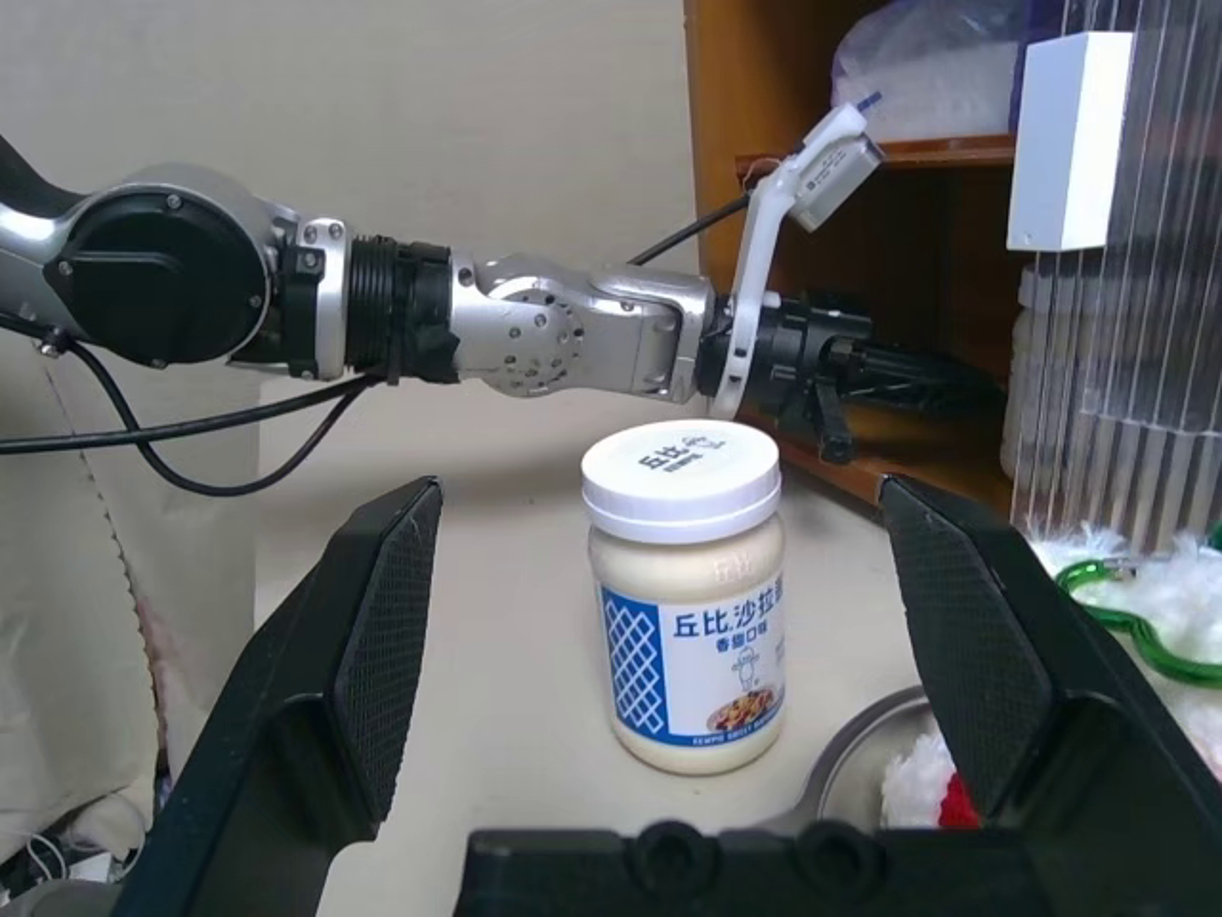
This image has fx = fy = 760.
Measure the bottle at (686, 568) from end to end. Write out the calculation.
Physical size ≈ 10.8 cm
Edge pixels: (677, 421), (699, 772)
Size in the image = √((699 - 677)² + (772 - 421)²) = 352 px
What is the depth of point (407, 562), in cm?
9.2
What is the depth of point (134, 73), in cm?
84.9
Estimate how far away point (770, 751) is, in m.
0.239
